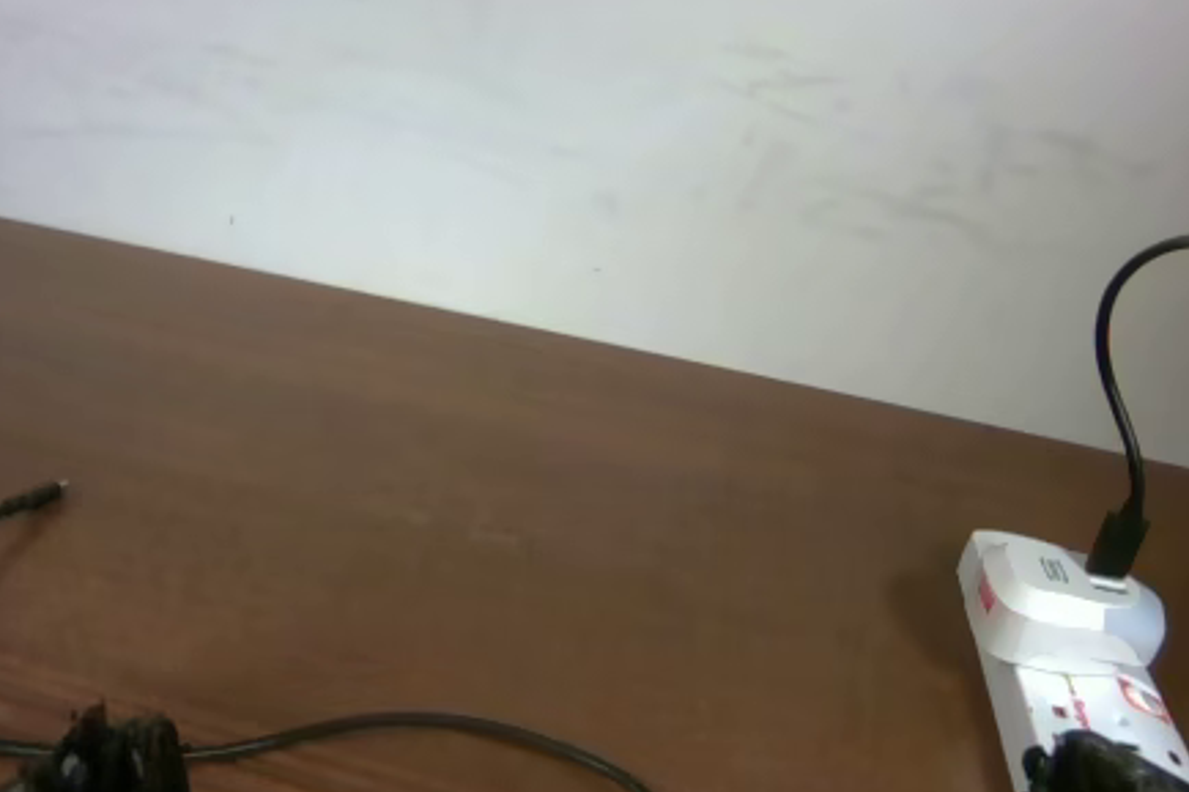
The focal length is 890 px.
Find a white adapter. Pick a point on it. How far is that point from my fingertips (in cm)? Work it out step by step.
Where the fingertips would meet: at (620, 768), depth ≈ 9.5 cm
White adapter: at (1064, 623), depth ≈ 34.0 cm
Forward = object depth - fingertip depth = 34.0 - 9.5 = 24.5 cm
Right of the fingertips ≈ 17.0 cm
Down from the fingertips ≈ 3.5 cm
Total distance = √(forward² + right² + down²) = √(24.5² + 17.0² + 3.5²) = 30.0 cm
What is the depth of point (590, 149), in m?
0.574
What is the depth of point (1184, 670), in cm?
41.2
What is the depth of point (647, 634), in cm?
37.4
